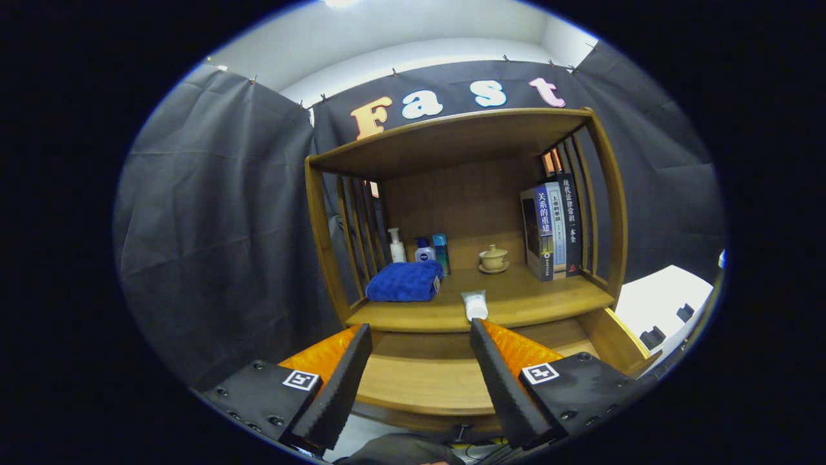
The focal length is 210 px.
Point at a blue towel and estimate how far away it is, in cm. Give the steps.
Position in the image: (402, 281)
Edge pixels: (369, 282), (434, 280)
Span in pixels = √((434 - 369)² + (282 - 280)²) = 65 px
Actual span ≈ 16.2 cm
Depth = focal length × actual span / span in pixels = 210 × 16.2 / 65 = 52.3 cm
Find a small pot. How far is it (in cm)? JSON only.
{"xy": [494, 257], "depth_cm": 55.9}
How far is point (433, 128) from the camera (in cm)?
34.0
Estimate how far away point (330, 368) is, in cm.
8.1
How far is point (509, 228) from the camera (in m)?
0.63
